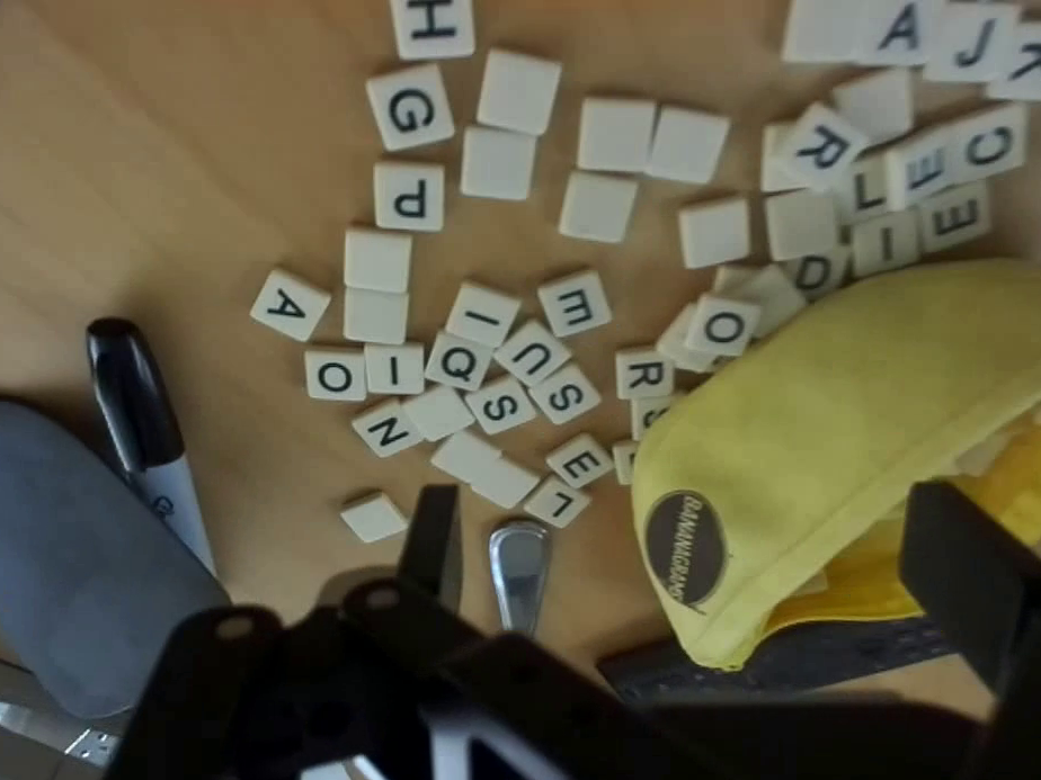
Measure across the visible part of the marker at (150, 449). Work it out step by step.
Physical size ~ 2.1 cm
Edges: (119, 461), (182, 438)
Size in pixels = sqrt((182 - 119)**2 + (461 - 438)**2) = 67 px
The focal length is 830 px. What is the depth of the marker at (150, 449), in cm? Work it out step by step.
Depth = focal length * physical size / size in pixels = 830 * 2.1 / 67 = 26.0 cm
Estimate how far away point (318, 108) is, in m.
0.215
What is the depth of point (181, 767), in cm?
8.4
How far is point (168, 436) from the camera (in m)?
0.265
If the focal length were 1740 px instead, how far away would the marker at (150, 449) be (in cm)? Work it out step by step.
Depth = focal length * physical size / size in pixels = 1740 * 2.1 / 67 = 54.5 cm
